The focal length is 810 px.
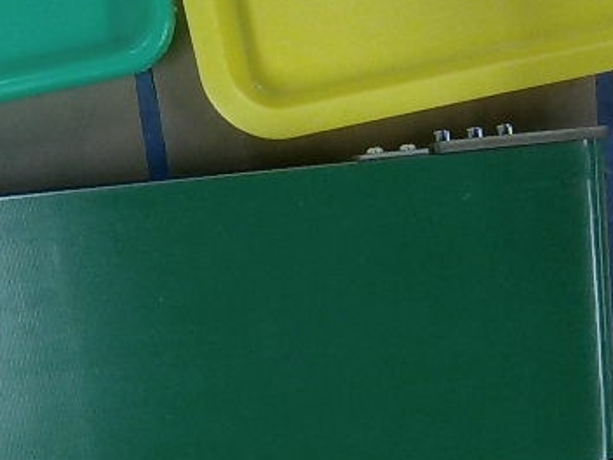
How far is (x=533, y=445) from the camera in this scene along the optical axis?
36.8 centimetres

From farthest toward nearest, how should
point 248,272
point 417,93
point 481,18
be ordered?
point 481,18, point 417,93, point 248,272

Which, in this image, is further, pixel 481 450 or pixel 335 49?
pixel 335 49

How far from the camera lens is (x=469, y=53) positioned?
420 mm

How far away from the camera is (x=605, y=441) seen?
1.216ft

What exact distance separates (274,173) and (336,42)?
0.326 ft

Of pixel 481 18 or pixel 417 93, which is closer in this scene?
pixel 417 93

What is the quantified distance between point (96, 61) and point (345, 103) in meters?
0.118

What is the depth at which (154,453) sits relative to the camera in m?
0.356

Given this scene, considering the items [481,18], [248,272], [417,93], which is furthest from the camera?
[481,18]

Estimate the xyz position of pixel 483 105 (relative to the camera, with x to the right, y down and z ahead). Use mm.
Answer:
(92, -65, 425)

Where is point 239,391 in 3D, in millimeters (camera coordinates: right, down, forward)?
(-30, 72, 358)

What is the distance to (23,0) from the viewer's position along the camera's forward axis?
0.403 metres

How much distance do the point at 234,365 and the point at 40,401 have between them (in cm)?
8.5

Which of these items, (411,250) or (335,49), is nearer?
(411,250)

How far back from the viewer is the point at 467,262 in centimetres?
36.1

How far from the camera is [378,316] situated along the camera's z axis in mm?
360

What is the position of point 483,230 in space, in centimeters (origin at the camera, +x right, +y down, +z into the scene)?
(7.9, 0.0, 36.1)

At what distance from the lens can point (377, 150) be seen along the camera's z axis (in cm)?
36.3

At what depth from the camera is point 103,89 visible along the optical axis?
41.1 centimetres

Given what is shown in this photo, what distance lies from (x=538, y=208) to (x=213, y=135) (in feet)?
0.543

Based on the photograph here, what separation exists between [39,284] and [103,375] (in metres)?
0.048

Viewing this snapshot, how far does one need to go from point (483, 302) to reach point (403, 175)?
2.68 inches
